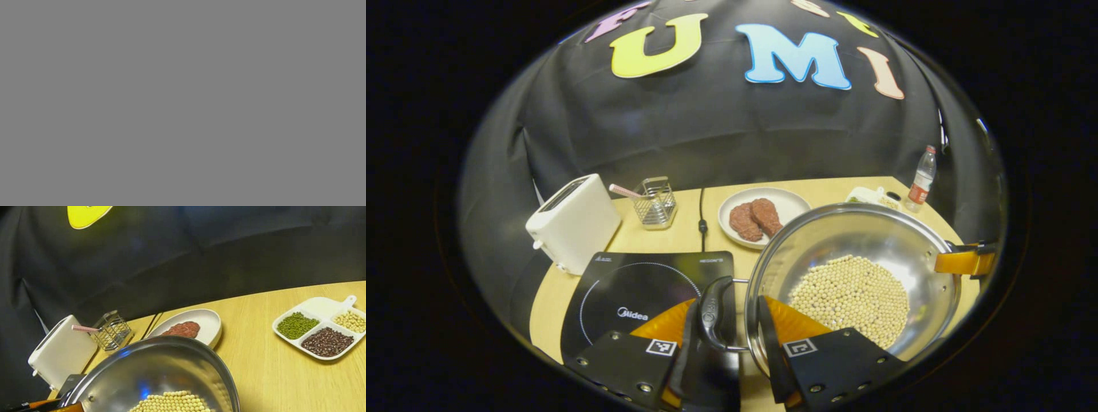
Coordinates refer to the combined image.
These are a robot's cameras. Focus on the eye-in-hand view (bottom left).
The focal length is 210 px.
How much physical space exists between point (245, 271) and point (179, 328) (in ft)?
0.83

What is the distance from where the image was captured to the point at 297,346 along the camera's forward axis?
287mm

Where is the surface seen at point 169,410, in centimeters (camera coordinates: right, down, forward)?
(-2.4, 13.2, 22.0)

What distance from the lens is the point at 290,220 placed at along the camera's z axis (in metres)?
0.43

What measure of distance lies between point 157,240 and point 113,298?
1.055 ft

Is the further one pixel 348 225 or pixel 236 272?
pixel 236 272

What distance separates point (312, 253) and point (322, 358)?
0.35 m

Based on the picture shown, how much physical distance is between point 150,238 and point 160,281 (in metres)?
0.16

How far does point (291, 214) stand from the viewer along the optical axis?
0.42 metres

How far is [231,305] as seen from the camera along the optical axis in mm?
550

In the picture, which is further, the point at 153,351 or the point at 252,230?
the point at 252,230

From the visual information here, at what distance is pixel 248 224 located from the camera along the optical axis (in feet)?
1.58

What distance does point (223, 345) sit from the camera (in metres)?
0.41

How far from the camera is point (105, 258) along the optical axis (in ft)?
2.27

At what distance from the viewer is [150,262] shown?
64.6cm

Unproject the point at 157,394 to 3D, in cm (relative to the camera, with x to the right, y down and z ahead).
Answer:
(-4.2, 12.5, 25.3)

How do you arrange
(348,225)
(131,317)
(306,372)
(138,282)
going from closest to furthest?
(306,372) → (348,225) → (138,282) → (131,317)
